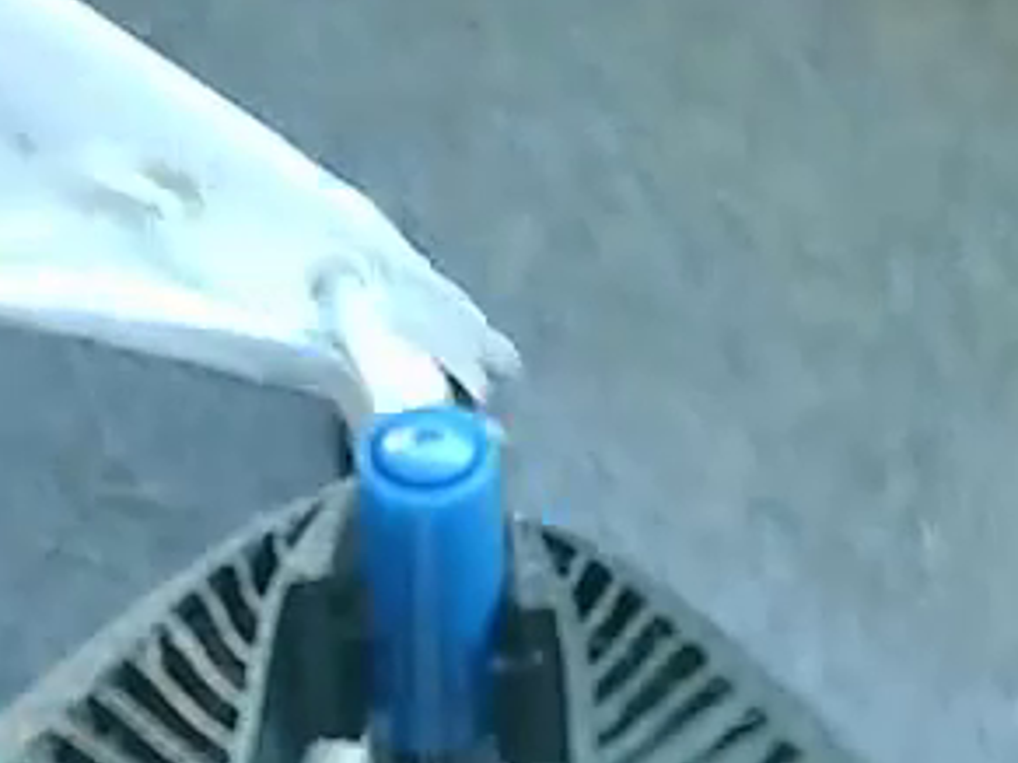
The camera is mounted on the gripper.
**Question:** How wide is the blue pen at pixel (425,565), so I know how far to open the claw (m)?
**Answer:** 0.011m.

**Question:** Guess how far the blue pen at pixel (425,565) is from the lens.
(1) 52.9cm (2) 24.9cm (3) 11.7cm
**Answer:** (3)

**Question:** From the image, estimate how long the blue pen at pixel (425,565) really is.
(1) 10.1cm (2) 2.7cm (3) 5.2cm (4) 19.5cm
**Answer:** (2)

